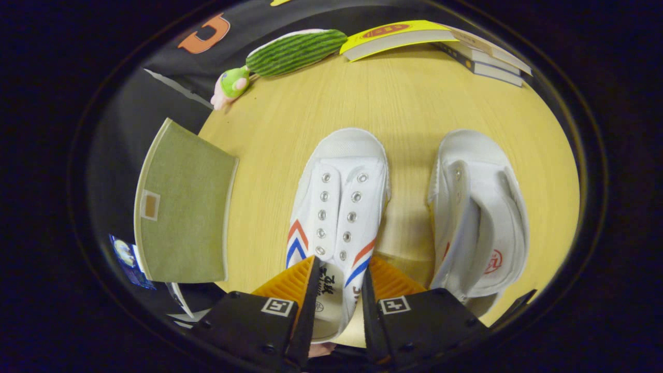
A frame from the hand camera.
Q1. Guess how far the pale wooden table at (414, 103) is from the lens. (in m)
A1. 0.19 metres, roughly.

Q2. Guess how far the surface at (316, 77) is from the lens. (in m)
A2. 0.30 metres, roughly.

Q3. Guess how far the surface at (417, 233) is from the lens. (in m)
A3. 0.15 metres, roughly.

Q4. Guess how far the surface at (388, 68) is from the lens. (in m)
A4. 0.24 metres, roughly.

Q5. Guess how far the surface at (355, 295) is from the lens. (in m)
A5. 0.10 metres, roughly.

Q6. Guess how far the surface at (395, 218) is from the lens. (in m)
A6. 0.16 metres, roughly.

